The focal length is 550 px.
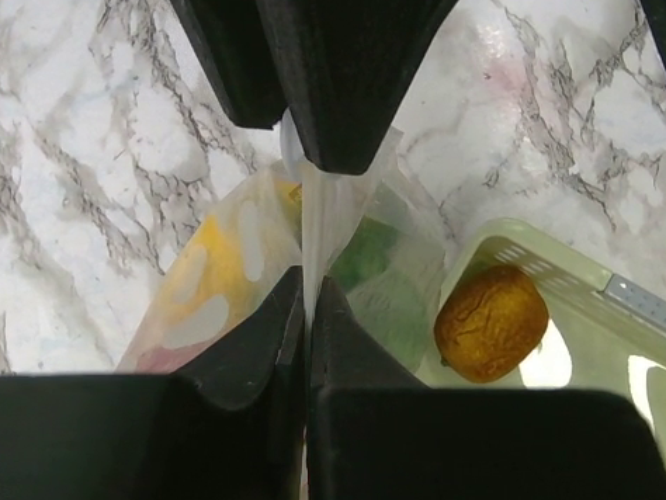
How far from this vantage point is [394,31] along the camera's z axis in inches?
3.14

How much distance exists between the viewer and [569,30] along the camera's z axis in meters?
0.35

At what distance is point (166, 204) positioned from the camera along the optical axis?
379 millimetres

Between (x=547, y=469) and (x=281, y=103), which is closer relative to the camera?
(x=547, y=469)

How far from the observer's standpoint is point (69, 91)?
39.5 centimetres

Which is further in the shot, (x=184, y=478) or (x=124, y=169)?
(x=124, y=169)

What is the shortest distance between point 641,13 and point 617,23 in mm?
16

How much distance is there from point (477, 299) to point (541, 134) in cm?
12.3

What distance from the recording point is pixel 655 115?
338mm

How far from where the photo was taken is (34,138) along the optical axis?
15.63 inches

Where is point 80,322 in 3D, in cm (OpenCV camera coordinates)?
(-17.5, 5.0, 38.2)

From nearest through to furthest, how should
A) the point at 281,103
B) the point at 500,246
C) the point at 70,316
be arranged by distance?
the point at 281,103 < the point at 500,246 < the point at 70,316

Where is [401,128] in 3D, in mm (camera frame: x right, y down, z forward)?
(45, -80, 360)

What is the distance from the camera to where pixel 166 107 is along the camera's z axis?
0.38 m

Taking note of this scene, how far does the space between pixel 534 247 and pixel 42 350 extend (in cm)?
33.0

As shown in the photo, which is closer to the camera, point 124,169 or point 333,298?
point 333,298

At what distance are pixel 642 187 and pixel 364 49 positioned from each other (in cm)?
32.0

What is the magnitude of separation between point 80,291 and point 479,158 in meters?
0.29

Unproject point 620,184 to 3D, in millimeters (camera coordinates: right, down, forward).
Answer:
(179, -41, 339)

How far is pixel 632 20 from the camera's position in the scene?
1.127 ft

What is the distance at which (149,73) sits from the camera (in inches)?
15.25

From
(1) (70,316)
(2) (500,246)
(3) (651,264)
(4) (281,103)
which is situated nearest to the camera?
(4) (281,103)
